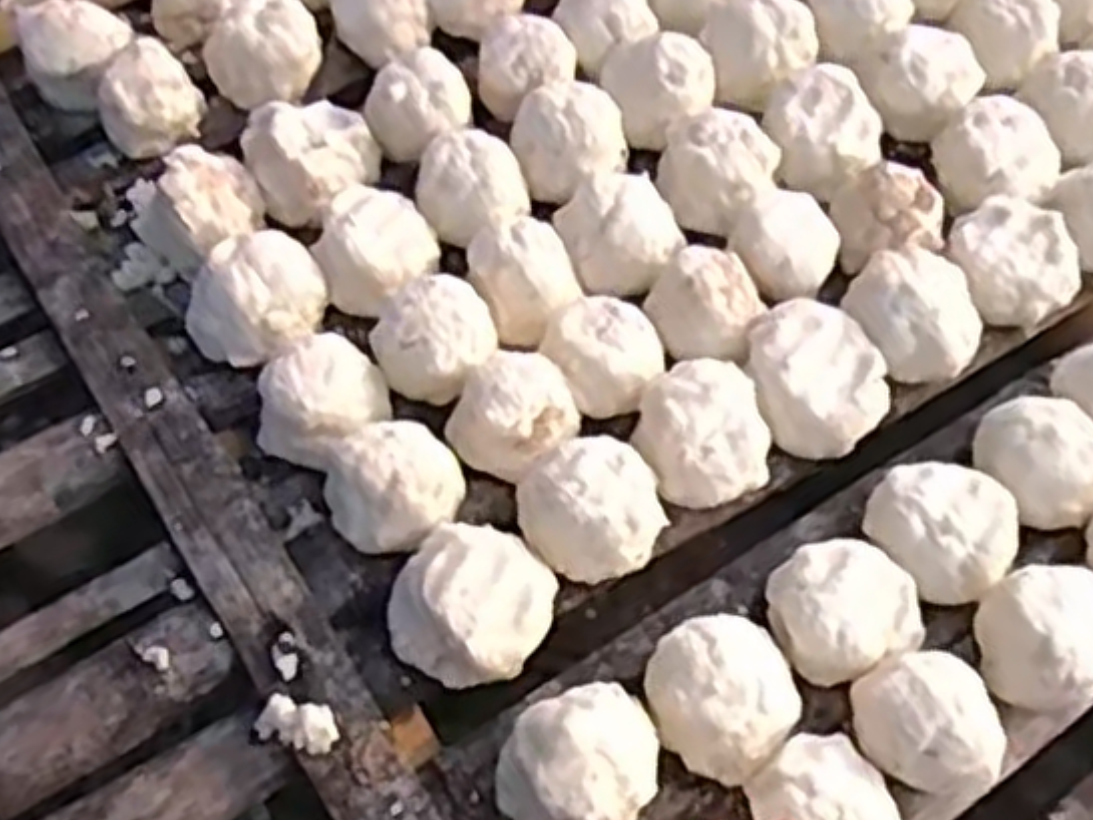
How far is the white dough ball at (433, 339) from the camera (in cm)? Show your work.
Opposite edges: (473, 288), (390, 387)
Physical span ≈ 7.5 cm
Span in the image = sqrt((473 - 390)^2 + (387 - 288)^2) = 129 px
Focal length ≈ 1280 px
Distance from the camera = focal length * physical span / span in the image = 1280 * 7.5 / 129 = 74.4 cm
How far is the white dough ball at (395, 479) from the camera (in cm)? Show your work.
Opposite edges: (324, 487), (467, 487)
Physical span ≈ 7.7 cm
Span in the image = 467 - 324 = 143 px
Distance from the camera = focal length * physical span / span in the image = 1280 * 7.7 / 143 = 68.9 cm
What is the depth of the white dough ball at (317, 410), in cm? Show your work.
Opposite edges: (323, 332), (323, 471)
Physical span ≈ 7.8 cm
Span in the image = 471 - 332 = 139 px
Distance from the camera = focal length * physical span / span in the image = 1280 * 7.8 / 139 = 71.8 cm
